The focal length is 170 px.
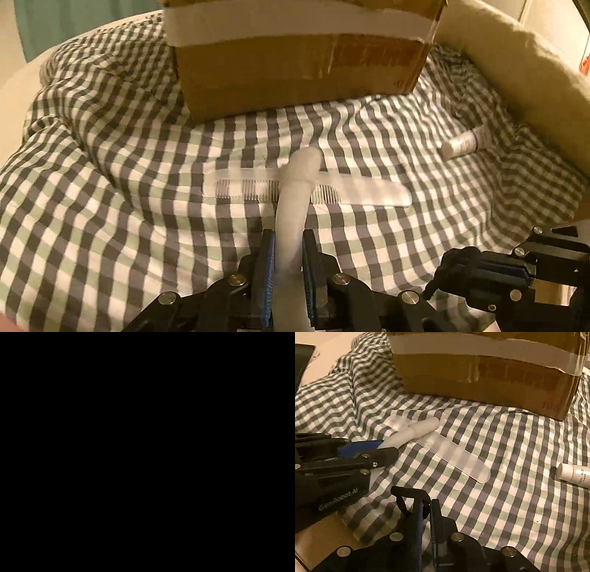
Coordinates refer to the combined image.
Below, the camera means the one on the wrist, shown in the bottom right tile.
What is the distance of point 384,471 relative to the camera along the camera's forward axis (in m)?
0.17

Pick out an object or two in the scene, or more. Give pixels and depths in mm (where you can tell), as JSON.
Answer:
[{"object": "comb", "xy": [461, 456], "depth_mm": 175}, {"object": "box", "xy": [486, 366], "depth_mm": 182}, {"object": "tube", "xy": [417, 430], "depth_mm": 182}, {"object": "white bottle", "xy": [587, 478]}]

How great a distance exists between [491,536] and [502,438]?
0.11m

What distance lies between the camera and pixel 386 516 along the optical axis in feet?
0.44

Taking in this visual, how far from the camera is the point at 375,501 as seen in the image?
5.59 inches

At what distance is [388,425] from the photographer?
0.20m

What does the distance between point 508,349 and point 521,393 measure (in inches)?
2.62

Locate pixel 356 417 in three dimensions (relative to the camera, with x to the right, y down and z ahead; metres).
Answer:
(-0.124, -0.052, 0.219)

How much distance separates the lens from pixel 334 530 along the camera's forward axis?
12.6cm

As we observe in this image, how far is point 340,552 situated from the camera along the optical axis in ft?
0.18

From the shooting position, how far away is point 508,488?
0.15 metres

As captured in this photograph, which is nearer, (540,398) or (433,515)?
(433,515)

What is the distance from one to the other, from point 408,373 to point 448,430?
9.9 centimetres

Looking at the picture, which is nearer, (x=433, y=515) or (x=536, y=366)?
(x=433, y=515)

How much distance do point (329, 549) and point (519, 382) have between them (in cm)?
28.6

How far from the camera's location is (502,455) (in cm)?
17.6

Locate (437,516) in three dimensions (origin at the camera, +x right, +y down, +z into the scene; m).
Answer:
(-0.003, 0.040, 0.099)

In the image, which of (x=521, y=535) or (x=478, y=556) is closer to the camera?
(x=478, y=556)
